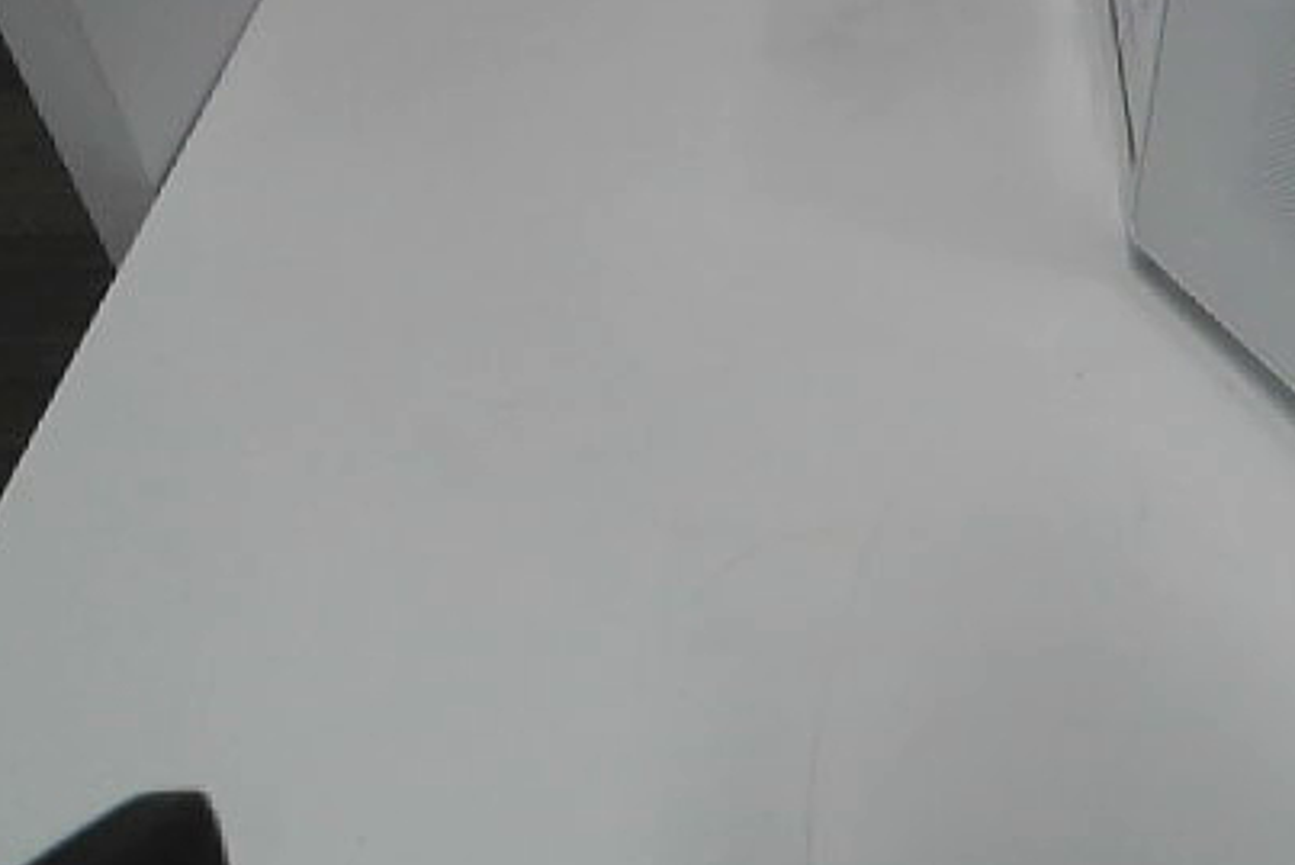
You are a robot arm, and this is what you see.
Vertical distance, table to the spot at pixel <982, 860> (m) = 0.00
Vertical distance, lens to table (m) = 0.36
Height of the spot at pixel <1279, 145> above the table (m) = 0.09
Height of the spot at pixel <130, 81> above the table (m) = 0.04
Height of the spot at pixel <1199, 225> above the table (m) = 0.04
